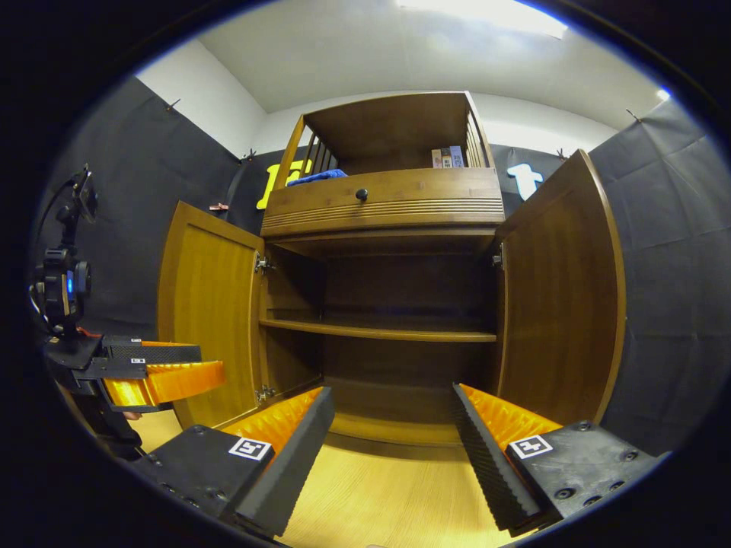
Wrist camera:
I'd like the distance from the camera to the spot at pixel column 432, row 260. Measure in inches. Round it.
I'd say 31 in.

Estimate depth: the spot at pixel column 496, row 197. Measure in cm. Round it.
It's about 42 cm away.

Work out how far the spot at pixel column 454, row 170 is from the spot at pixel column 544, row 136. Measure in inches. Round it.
Around 57 in, point to point.

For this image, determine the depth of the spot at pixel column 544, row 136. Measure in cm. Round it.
Close to 108 cm.

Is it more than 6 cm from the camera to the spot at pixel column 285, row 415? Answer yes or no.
Yes

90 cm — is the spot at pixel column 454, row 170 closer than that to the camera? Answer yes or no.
Yes

